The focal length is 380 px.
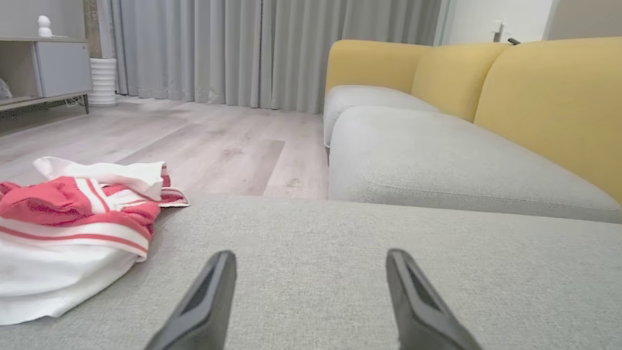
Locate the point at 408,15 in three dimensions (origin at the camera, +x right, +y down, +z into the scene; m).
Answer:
(0.893, -1.446, 3.677)

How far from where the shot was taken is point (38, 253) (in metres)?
0.247

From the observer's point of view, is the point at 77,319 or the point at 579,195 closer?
the point at 77,319

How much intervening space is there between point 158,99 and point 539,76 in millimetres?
3473

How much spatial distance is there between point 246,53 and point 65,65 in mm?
1641

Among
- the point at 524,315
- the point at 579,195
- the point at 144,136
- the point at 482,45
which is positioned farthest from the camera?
the point at 144,136

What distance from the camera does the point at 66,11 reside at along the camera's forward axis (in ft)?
10.080

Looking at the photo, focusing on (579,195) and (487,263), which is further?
(579,195)

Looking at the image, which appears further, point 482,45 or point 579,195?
point 482,45

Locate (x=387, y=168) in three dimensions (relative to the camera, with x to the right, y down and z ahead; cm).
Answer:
(15.7, -1.1, 78.3)

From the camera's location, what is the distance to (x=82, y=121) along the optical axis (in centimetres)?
258.5

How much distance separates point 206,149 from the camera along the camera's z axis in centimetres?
218.2

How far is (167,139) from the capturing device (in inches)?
90.95

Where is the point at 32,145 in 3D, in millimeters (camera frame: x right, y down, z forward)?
(-1440, -153, 1951)

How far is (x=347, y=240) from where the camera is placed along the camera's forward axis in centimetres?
36.5

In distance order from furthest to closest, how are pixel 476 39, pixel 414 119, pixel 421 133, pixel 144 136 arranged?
pixel 476 39, pixel 144 136, pixel 414 119, pixel 421 133

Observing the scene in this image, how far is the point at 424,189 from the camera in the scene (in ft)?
2.358

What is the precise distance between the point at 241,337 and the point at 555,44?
1.458 metres

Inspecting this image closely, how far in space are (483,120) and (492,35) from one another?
1.046m

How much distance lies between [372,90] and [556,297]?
2.321 m

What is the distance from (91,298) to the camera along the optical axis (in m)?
0.258

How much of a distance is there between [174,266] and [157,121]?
2.749 m

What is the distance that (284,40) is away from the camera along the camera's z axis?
374.6 cm
